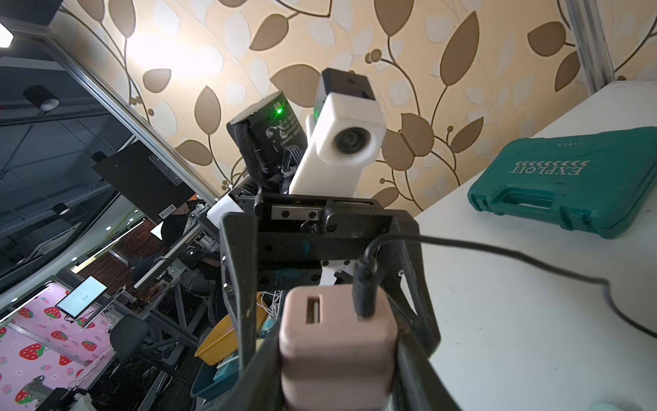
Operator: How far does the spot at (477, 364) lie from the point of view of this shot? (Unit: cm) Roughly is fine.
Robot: Its depth is about 34 cm.
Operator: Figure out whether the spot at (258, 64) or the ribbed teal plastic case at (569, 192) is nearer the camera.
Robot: The ribbed teal plastic case at (569, 192).
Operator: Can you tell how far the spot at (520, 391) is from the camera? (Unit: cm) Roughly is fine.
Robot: Around 29 cm.
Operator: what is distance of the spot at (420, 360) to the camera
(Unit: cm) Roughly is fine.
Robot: It's about 7 cm away.
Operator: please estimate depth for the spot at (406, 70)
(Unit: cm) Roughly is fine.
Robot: Its depth is about 60 cm.
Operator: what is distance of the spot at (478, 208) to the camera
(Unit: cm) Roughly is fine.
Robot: 54 cm.
